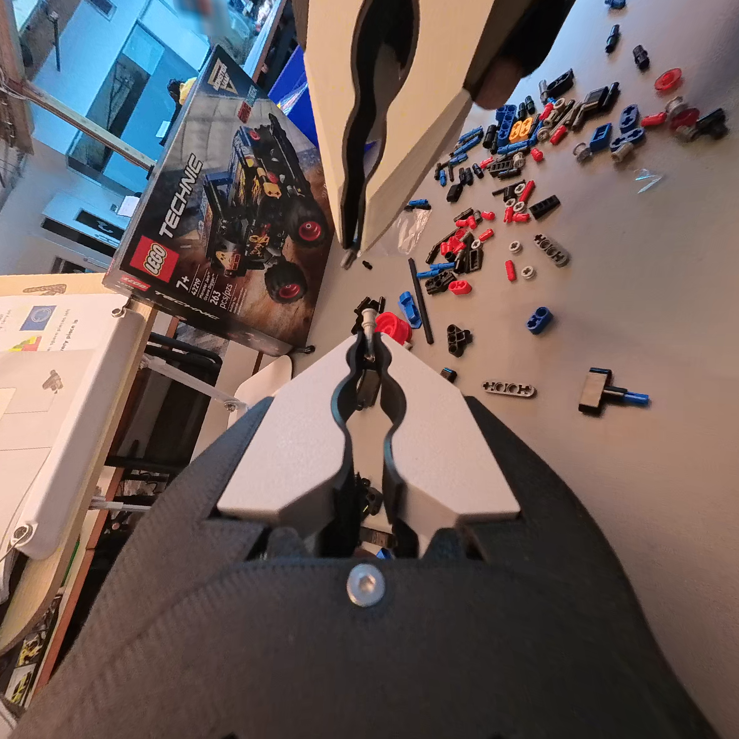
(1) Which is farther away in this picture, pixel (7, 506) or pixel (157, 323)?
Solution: Pixel (157, 323)
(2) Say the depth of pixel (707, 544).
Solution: 11.6 cm
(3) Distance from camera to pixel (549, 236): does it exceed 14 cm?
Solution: Yes
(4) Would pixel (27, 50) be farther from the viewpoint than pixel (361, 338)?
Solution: Yes
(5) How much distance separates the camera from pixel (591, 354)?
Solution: 16.2 cm
